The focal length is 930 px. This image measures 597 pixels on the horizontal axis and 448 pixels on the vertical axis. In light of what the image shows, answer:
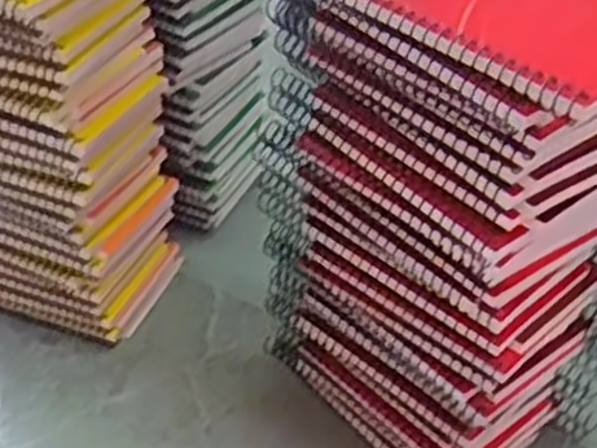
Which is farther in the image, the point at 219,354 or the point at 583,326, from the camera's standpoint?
the point at 219,354

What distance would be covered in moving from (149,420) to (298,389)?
93 millimetres

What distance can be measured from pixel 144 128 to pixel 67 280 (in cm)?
10.5

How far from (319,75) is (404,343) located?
0.14 metres

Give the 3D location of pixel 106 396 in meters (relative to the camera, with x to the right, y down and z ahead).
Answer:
(-0.118, 0.106, 0.577)

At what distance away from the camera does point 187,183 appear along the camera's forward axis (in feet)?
2.16

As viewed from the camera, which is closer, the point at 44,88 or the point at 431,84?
the point at 431,84

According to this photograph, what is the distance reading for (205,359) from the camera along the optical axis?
597 millimetres

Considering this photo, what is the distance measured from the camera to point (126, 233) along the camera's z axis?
590mm

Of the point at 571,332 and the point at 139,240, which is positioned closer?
the point at 571,332

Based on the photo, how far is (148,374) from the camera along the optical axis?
58.9 centimetres

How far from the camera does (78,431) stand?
1.828 ft

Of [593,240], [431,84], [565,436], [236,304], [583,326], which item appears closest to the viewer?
[431,84]

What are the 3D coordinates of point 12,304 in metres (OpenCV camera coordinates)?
(-0.188, 0.053, 0.621)

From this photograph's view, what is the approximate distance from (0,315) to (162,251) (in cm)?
11.4

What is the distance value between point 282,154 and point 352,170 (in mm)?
61

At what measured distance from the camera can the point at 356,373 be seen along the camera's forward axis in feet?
1.77

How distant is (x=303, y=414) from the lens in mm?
571

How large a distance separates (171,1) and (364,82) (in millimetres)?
186

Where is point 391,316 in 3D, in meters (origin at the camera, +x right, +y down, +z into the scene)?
(0.048, 0.048, 0.482)

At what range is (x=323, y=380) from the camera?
0.57 m

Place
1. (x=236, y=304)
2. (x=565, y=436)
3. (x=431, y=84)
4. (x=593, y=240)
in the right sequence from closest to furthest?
1. (x=431, y=84)
2. (x=593, y=240)
3. (x=565, y=436)
4. (x=236, y=304)

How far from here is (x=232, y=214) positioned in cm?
69.2
